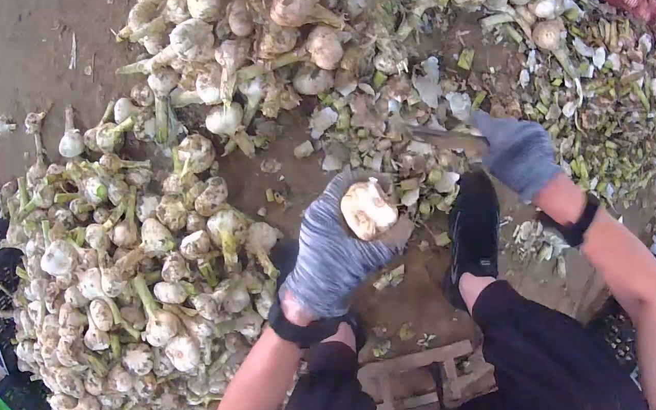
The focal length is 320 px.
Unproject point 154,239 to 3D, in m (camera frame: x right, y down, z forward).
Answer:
(-0.271, 0.053, 0.436)

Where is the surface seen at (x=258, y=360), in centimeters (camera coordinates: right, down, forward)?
(-7.2, 15.6, 28.7)

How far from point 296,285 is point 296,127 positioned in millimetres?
269

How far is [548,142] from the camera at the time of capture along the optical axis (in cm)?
30.6

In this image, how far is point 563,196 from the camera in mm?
287

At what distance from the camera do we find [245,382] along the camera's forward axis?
0.923 ft

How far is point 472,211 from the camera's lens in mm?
472

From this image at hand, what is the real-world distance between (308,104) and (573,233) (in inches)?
15.81

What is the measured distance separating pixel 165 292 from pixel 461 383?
608mm

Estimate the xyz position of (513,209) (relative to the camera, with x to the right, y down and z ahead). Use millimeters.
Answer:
(339, 9, 510)

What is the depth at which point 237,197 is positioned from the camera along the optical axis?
0.507m

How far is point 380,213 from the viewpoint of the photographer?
25.4 cm

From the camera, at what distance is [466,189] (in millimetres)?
473

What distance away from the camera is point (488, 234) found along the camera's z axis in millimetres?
464

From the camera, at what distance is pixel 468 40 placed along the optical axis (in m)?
0.426

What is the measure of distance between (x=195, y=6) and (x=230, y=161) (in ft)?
0.829
